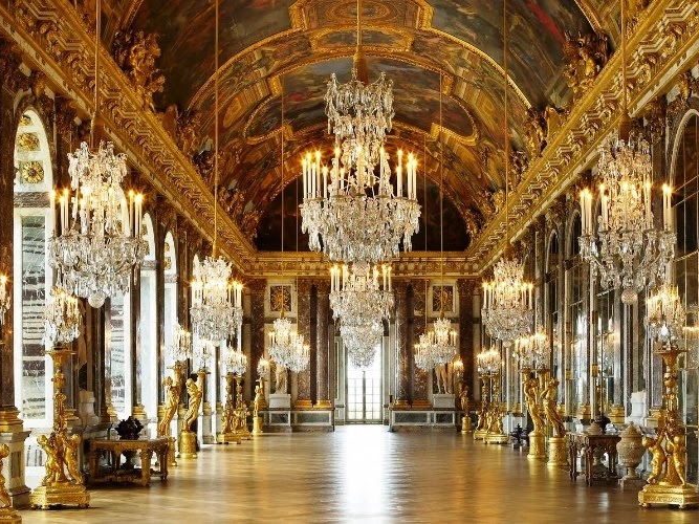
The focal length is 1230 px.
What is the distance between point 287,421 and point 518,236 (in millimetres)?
13233

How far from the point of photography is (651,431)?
18.8 m

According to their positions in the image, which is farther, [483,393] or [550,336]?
[483,393]

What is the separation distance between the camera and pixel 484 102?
31584 millimetres

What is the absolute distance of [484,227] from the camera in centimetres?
3955

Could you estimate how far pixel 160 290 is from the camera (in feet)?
87.2

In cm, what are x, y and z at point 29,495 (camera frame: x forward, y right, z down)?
(1555, -405, 296)

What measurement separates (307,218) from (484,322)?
1133 cm

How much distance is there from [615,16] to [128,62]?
8.45m

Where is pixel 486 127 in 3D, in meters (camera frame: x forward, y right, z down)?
(33.38, 3.72, -3.65)

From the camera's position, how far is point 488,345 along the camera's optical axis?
42.0m

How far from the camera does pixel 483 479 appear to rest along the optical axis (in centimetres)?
1963

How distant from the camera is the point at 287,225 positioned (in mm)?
45385

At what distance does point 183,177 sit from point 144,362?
4.52 m

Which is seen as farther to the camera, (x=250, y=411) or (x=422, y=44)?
(x=250, y=411)

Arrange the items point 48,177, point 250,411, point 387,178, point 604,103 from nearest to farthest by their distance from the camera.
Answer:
point 387,178
point 48,177
point 604,103
point 250,411

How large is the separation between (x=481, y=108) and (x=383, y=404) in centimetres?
1735

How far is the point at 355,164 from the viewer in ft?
46.2

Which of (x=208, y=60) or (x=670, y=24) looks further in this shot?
(x=208, y=60)

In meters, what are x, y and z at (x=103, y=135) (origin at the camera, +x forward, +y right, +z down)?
(20.86, -4.19, -2.15)

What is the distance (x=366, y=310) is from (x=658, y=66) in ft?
25.1

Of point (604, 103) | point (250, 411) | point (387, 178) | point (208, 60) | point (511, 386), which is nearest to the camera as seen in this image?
point (387, 178)

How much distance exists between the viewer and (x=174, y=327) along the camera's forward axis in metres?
25.0
